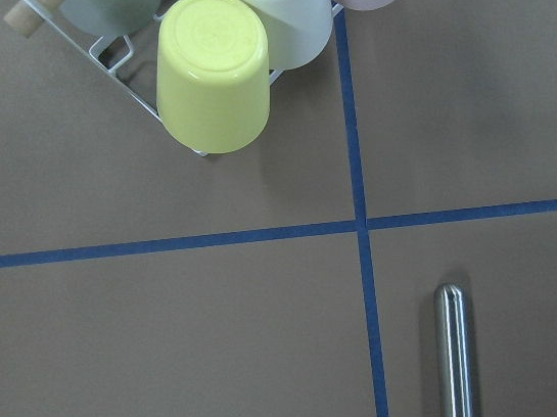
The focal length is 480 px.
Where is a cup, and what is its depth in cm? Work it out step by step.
Pixel: (212, 60)
Edge pixels: (157, 72), (268, 72)
Size in the image = 268 - 157 = 111 px
Physical size: about 6.1 cm
Distance from the camera = focal length * physical size / size in the image = 480 * 6.1 / 111 = 26.4 cm
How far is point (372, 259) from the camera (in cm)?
39.9
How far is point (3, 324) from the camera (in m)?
0.39
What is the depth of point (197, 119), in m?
0.28
